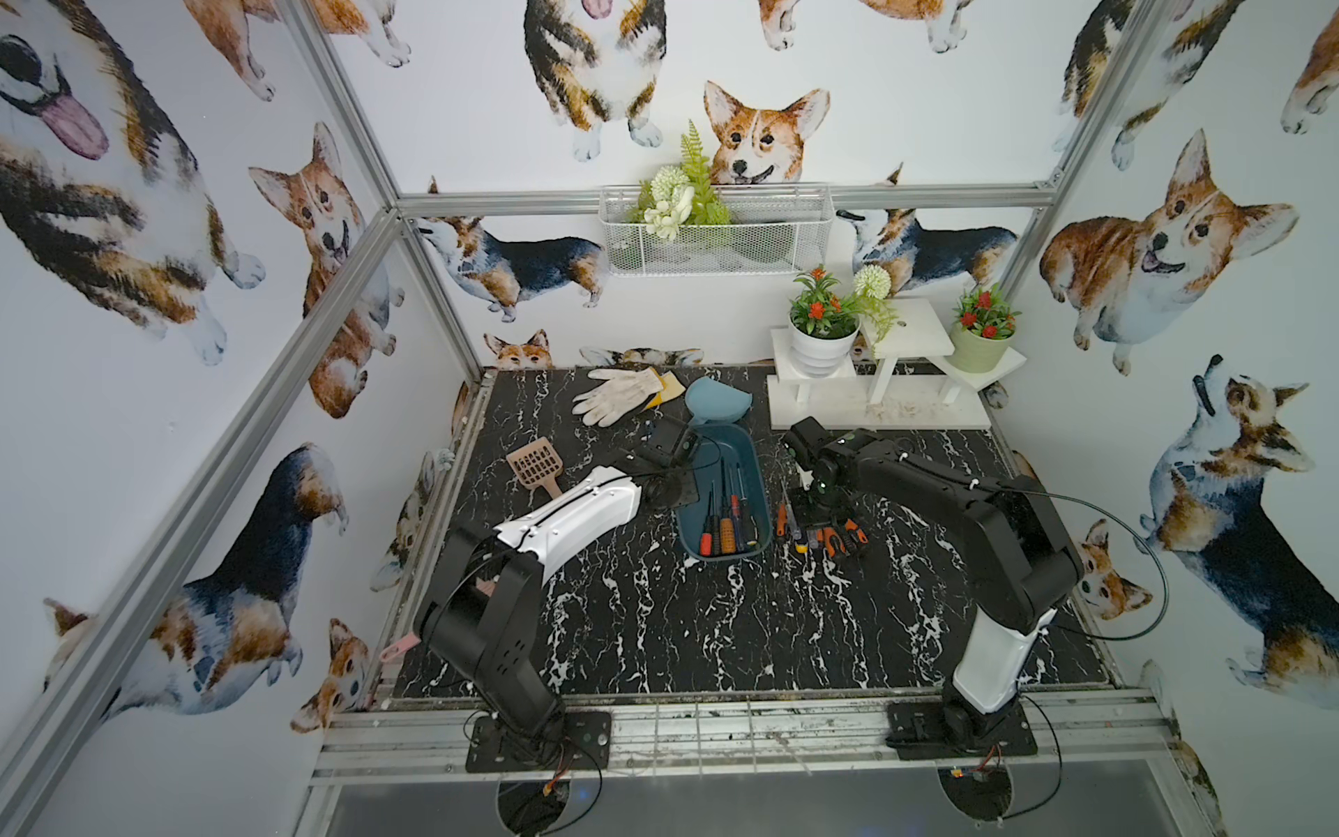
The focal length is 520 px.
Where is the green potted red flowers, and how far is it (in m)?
(986, 323), 0.933 m
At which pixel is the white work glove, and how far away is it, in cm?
(620, 392), 117.0 cm
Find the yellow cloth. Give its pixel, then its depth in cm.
(671, 388), 118.9 cm
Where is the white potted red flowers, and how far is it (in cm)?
(822, 323), 88.9 cm
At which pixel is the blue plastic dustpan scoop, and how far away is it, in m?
(708, 401), 1.178 m
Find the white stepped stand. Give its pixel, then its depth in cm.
(902, 373), 123.4 cm
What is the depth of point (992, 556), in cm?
49.2
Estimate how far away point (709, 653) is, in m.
0.83
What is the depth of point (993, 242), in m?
1.04
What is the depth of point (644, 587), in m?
0.90
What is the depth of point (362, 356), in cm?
85.5
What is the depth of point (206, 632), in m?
0.57
